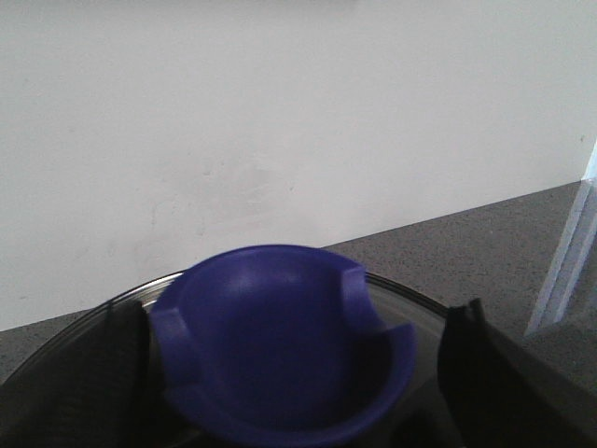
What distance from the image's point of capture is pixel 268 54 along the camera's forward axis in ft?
1.169

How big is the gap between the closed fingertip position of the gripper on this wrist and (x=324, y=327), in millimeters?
7

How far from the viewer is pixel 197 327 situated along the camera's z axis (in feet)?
0.358

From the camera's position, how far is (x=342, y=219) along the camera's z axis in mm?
469

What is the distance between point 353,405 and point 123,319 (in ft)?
0.172

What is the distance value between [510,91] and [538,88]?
0.135ft

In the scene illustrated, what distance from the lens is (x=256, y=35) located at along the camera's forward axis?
34.6cm

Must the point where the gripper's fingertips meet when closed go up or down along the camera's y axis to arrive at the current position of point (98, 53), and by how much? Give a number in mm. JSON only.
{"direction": "up", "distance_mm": 132}

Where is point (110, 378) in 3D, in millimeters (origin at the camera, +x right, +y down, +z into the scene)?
(-38, 35, 94)

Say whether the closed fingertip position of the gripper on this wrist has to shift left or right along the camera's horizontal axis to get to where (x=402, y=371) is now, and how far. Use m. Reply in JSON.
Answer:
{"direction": "right", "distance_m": 0.022}

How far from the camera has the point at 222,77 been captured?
13.66 inches

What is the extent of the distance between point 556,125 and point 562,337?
0.280 meters

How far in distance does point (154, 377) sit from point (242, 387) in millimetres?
25

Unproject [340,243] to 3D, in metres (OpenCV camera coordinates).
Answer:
(0.043, 0.039, 0.475)

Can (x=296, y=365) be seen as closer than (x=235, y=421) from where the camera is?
No

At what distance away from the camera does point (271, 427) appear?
0.100m

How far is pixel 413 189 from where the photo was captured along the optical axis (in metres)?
0.495

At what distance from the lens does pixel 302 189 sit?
42.8 centimetres

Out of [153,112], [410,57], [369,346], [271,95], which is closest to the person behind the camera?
[369,346]

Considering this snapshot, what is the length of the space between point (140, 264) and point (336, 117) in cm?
21.0

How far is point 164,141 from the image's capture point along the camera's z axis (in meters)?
0.347

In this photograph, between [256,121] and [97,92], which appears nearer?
[97,92]

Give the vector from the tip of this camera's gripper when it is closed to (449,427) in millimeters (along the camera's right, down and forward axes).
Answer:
(51, 41, 39)

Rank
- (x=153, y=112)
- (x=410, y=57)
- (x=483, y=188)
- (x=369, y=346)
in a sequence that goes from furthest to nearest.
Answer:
(x=483, y=188)
(x=410, y=57)
(x=153, y=112)
(x=369, y=346)

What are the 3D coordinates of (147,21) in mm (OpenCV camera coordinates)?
(-100, -122, 308)

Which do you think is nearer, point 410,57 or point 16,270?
point 16,270

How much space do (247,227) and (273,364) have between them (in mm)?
308
